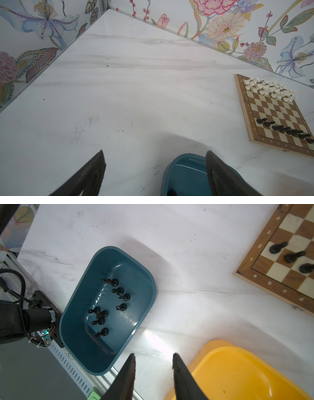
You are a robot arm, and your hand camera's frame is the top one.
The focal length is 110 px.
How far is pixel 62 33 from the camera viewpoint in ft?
1.237

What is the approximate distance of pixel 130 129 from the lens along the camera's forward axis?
0.889 ft

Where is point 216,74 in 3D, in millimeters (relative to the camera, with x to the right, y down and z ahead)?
(240, -76, 433)

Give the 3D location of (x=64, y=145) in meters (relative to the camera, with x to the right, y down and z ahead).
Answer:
(-0.190, 0.097, 0.230)

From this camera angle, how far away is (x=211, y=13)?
1.490 feet

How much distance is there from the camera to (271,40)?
476mm

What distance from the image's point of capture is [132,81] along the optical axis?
0.337 metres

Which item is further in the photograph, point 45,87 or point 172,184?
point 45,87

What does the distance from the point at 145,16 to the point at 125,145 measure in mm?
532

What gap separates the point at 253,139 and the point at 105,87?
1.450 feet

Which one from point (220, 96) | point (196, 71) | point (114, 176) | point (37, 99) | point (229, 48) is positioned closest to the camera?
point (114, 176)

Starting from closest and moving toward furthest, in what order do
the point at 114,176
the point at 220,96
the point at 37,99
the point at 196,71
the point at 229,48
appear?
the point at 114,176, the point at 37,99, the point at 220,96, the point at 196,71, the point at 229,48

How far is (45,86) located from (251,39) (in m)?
0.769

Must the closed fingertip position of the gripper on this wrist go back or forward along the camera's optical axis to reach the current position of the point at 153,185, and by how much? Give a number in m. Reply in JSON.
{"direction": "forward", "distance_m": 0.135}

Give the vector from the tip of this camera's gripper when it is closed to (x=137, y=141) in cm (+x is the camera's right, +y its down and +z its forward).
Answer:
(-4.3, 5.2, 16.8)

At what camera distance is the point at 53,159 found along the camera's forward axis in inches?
8.52

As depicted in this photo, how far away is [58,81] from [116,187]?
28.0cm

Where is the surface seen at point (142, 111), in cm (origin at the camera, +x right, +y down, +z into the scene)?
(-3.5, 4.0, 30.0)

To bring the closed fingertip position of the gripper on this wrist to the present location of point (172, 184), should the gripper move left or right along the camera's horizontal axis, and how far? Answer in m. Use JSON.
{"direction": "right", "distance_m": 0.036}

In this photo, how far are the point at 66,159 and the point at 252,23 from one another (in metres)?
0.734

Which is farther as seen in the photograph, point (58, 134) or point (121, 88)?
point (121, 88)

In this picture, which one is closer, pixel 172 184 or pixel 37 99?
pixel 172 184

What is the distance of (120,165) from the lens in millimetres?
234

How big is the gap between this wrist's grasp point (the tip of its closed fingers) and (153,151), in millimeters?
181

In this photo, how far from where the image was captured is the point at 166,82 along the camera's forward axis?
0.361 metres

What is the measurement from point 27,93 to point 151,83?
30.5cm

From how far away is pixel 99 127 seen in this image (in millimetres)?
260
